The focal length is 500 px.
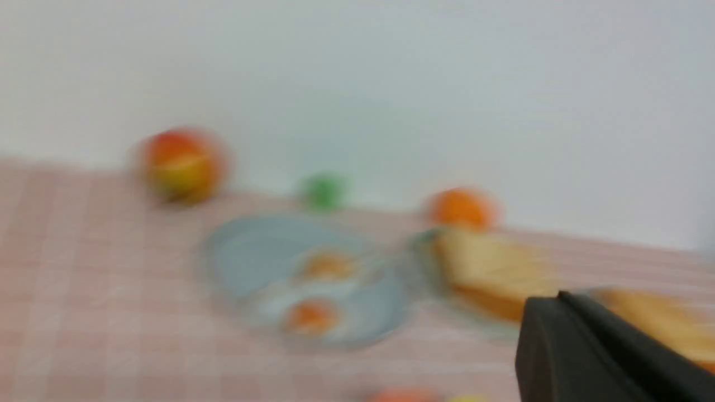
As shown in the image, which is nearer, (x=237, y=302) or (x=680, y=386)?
(x=680, y=386)

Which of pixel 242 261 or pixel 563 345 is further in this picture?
pixel 242 261

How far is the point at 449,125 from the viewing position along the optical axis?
0.621 meters

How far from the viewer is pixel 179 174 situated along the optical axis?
51.6cm

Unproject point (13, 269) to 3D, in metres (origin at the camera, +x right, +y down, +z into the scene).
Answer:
(-0.265, 0.048, 0.386)

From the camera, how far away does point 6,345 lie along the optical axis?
12.76 inches

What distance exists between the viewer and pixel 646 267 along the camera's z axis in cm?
79.2

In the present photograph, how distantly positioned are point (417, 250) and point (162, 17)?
0.377 metres

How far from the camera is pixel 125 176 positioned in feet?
1.822

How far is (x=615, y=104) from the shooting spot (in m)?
0.662

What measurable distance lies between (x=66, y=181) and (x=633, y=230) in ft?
2.547

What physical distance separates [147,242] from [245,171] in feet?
0.496

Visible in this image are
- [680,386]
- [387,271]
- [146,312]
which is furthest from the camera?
[387,271]

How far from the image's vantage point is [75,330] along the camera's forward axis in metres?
0.357

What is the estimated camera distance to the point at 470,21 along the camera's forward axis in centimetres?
57.0

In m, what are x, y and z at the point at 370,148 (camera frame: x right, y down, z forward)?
(0.011, -0.071, 0.612)

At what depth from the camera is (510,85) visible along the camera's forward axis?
0.613 metres

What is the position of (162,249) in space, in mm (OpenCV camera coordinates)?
(-188, 40, 479)

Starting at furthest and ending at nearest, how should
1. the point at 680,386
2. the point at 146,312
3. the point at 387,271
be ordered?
the point at 387,271
the point at 146,312
the point at 680,386

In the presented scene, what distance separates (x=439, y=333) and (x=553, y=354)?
0.433 meters

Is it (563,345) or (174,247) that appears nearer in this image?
(563,345)

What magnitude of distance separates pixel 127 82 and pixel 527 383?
514 mm

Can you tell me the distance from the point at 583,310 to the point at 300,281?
1.290 ft
